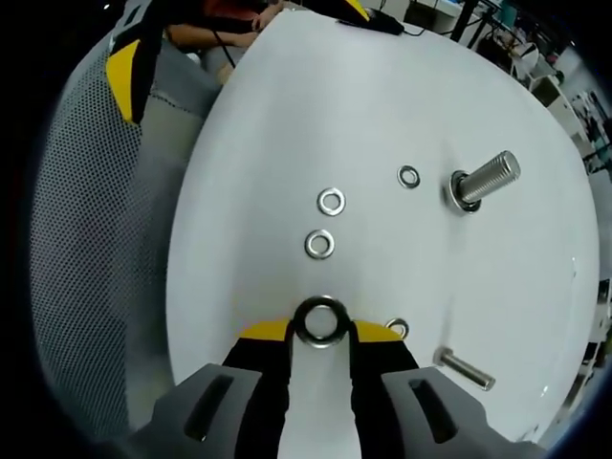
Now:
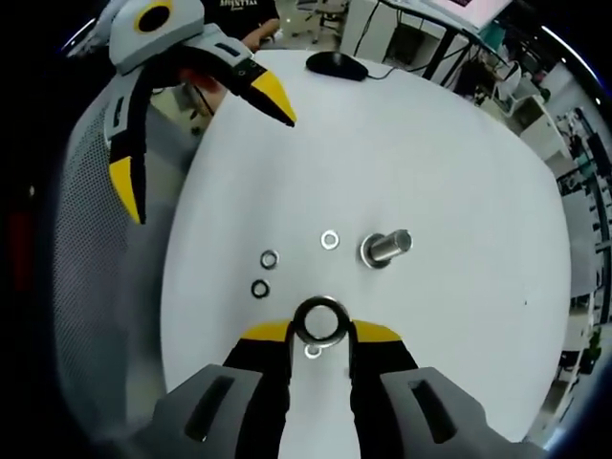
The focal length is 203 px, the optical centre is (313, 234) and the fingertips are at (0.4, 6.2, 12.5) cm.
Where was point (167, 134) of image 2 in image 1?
[184, 71]
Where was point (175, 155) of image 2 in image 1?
[192, 97]
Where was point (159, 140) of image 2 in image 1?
[173, 76]
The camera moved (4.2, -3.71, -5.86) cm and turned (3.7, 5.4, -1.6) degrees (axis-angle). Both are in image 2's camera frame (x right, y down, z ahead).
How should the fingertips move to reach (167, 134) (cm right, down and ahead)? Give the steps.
In image 1: (184, 71)
Lens distortion: too large to triangulate
Depth ≈ 17.9 cm
Right of the camera ≈ -17.8 cm
Down from the camera ≈ -12.3 cm
From the fingertips = (right, down, depth) - fingertips = (-17.8, -12.3, 17.9) - (0.4, 6.2, 12.5) = (-18.2, -18.5, 5.4) cm
Between the fingers? no
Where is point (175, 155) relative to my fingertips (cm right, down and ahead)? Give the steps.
In image 1: (192, 97)
Lens distortion: too large to triangulate
Depth ≈ 20.5 cm
Right of the camera ≈ -17.9 cm
Down from the camera ≈ -10.3 cm
From the fingertips = (right, down, depth) - fingertips = (-17.9, -10.3, 20.5) - (0.4, 6.2, 12.5) = (-18.3, -16.5, 8.0) cm
Between the fingers? no
